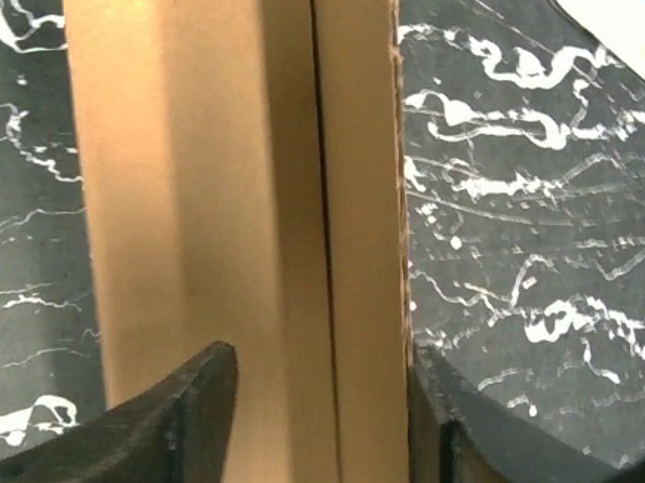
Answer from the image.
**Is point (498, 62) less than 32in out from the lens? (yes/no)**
yes

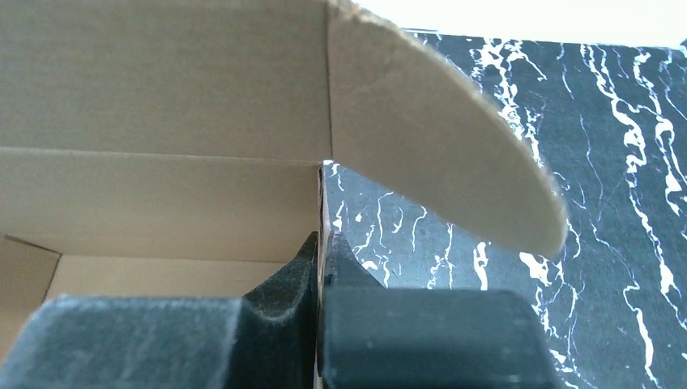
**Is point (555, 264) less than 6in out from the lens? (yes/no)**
no

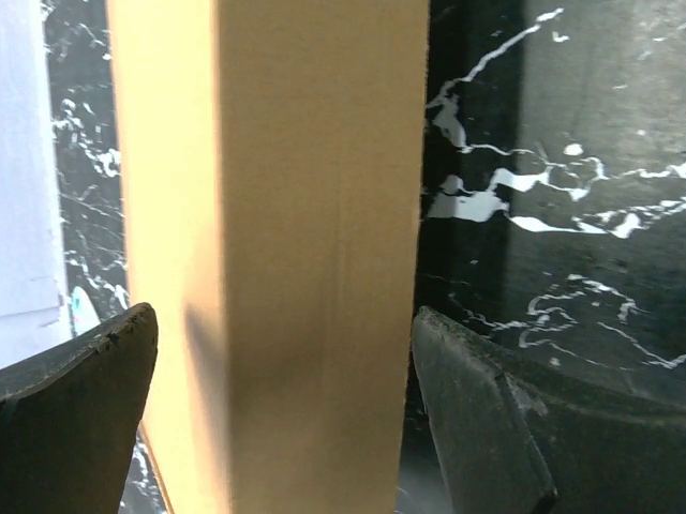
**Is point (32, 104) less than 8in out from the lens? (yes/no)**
no

